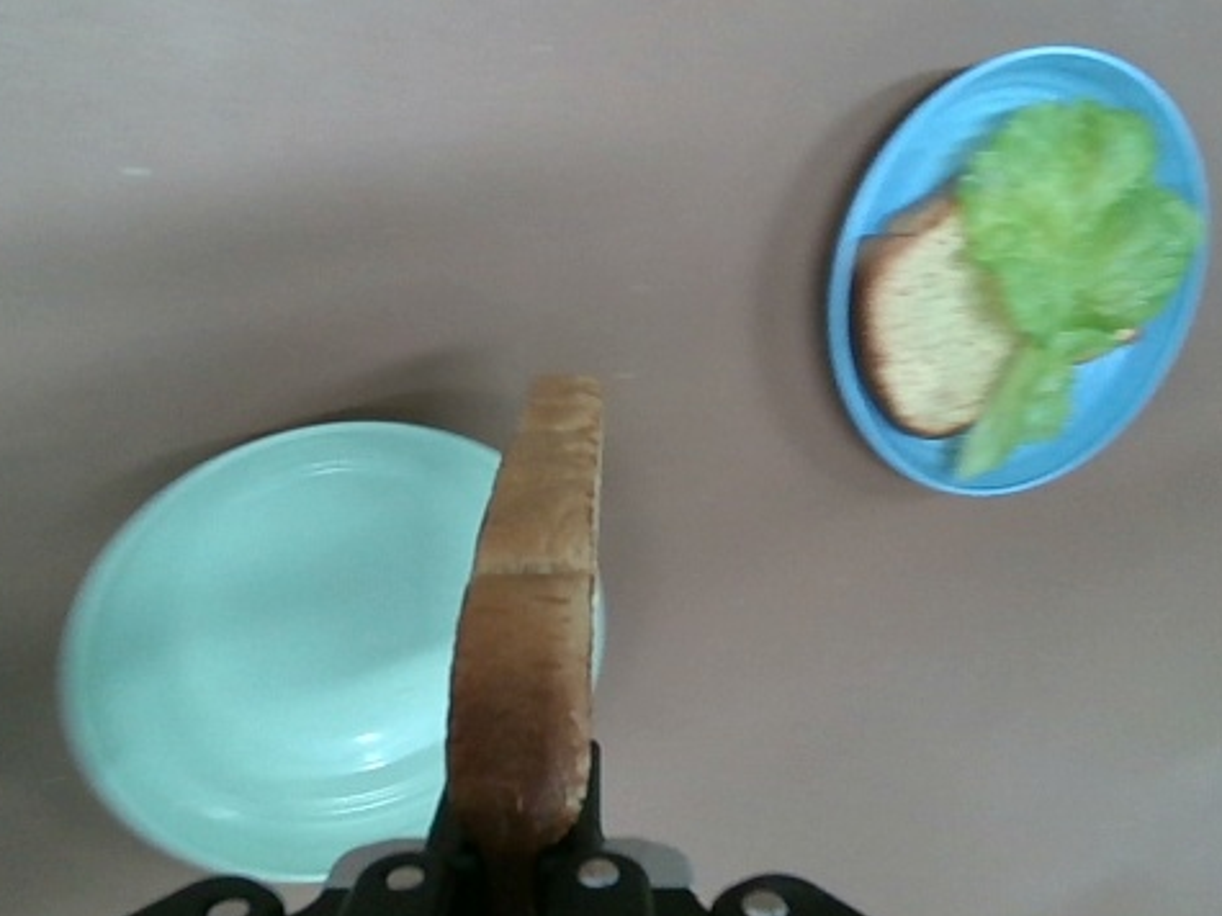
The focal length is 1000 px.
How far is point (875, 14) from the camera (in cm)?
40.6
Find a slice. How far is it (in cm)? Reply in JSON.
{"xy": [523, 644], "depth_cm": 13.2}
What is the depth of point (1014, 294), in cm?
43.3
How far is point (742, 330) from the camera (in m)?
0.428
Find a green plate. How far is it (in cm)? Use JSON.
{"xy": [248, 644], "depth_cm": 39.0}
